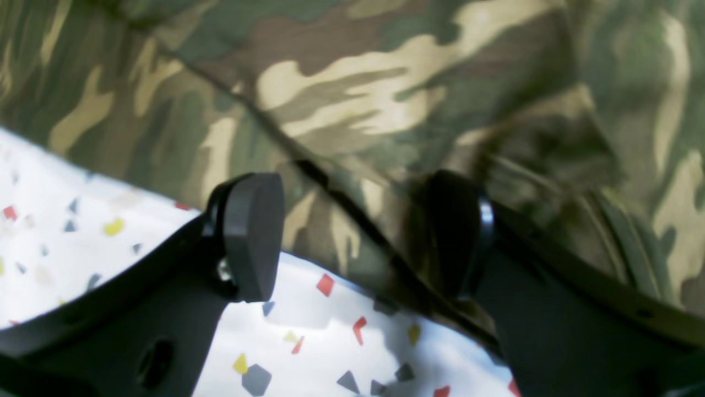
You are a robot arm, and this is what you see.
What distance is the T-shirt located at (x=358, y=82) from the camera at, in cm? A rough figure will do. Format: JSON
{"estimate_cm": 13}
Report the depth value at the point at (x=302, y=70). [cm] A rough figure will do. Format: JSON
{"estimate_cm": 14}
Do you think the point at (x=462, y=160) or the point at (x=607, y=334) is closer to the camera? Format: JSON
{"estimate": "point at (x=607, y=334)"}
